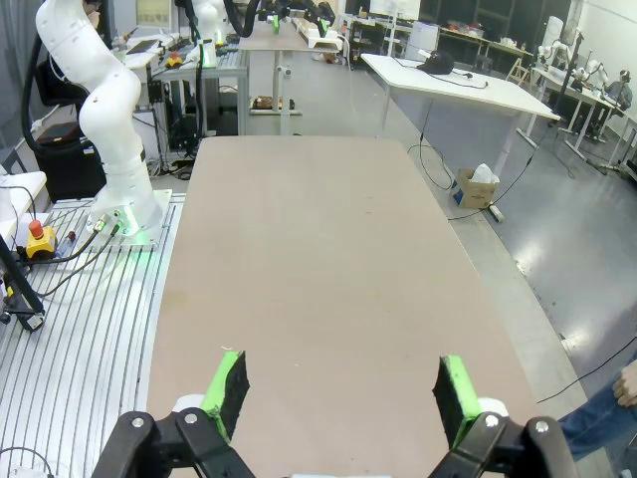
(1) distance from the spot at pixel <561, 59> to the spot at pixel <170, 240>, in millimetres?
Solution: It comes to 5764 millimetres.
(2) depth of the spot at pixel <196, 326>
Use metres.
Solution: Approximately 0.538 metres.
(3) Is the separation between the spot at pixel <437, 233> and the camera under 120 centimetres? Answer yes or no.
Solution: Yes.
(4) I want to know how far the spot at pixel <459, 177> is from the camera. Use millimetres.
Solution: 2409 millimetres, roughly.
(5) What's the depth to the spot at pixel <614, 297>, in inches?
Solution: Approximately 73.9 inches.
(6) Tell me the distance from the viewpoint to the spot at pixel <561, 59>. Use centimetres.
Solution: The spot at pixel <561, 59> sits about 386.5 centimetres away.
